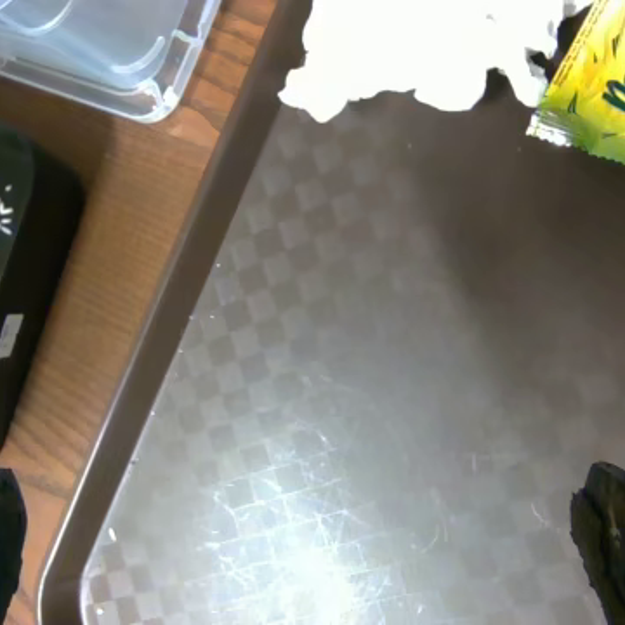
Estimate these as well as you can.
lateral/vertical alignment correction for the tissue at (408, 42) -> 4.3 cm right / 7.5 cm up
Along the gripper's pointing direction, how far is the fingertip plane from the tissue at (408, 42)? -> 15.8 cm
